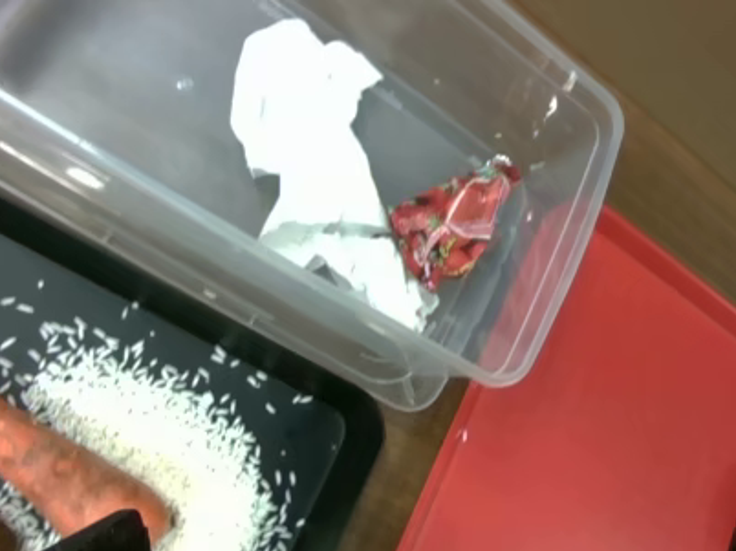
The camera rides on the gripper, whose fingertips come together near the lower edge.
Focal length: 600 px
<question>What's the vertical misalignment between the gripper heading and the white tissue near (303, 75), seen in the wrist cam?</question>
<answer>2.2 inches up</answer>
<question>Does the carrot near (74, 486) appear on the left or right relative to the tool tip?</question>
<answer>Left</answer>
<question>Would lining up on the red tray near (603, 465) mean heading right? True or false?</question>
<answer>True</answer>
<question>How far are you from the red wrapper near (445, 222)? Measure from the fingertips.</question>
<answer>11.3 inches</answer>
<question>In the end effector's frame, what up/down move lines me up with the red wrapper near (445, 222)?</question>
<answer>1.1 inches down</answer>
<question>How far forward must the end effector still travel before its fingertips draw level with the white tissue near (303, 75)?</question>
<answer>11.1 inches</answer>
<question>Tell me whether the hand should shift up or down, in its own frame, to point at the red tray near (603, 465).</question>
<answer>Down</answer>
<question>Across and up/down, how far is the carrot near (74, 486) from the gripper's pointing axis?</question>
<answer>6.3 inches left, 4.0 inches down</answer>
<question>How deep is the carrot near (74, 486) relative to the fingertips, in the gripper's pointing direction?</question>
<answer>5.1 inches</answer>
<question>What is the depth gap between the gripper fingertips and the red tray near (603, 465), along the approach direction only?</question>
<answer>10.4 inches</answer>
